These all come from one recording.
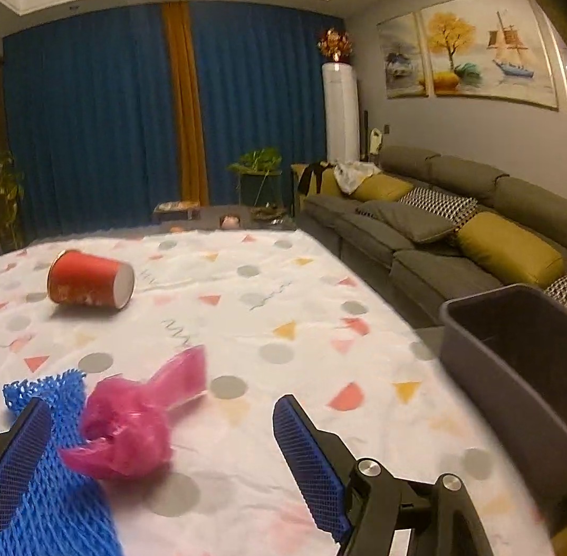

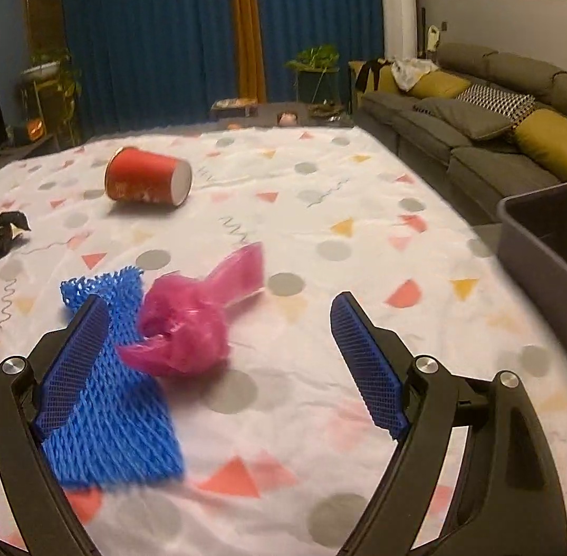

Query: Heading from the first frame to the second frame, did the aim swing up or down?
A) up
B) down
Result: B
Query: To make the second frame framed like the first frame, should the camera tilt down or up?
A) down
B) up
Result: B
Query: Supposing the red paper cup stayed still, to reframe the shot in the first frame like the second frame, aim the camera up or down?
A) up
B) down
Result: B
